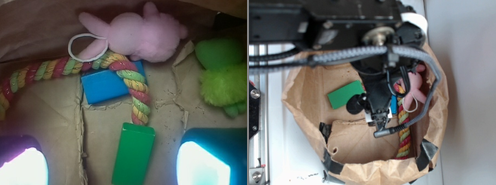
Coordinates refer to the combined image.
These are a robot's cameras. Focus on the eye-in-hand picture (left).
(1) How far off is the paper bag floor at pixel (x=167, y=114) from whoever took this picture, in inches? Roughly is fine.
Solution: 7 inches
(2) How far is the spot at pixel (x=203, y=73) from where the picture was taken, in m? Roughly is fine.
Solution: 0.17 metres
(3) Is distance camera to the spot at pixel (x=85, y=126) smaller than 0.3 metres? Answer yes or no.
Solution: yes
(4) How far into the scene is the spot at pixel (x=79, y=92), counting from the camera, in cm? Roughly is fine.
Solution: 19 centimetres
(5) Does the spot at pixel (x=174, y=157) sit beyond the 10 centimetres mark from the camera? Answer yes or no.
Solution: yes
